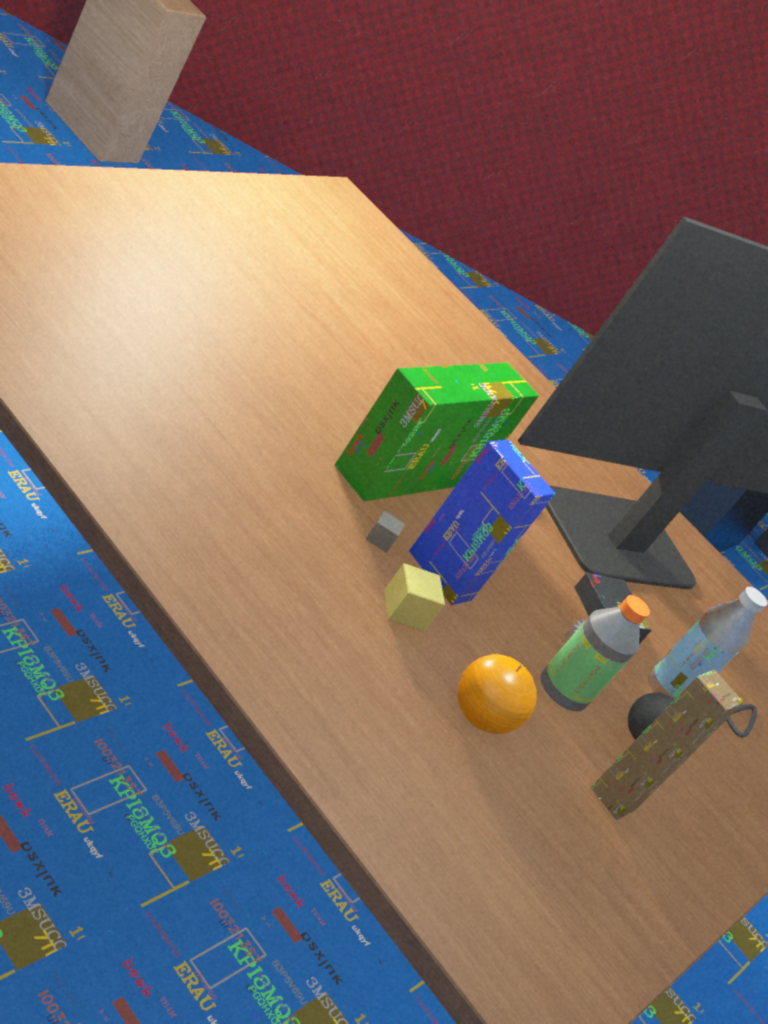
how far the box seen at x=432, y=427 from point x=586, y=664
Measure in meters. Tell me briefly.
Close to 0.33m.
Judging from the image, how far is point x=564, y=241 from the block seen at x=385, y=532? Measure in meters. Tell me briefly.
I get 2.90m.
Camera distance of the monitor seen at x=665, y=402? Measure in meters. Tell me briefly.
I'd estimate 1.70m.
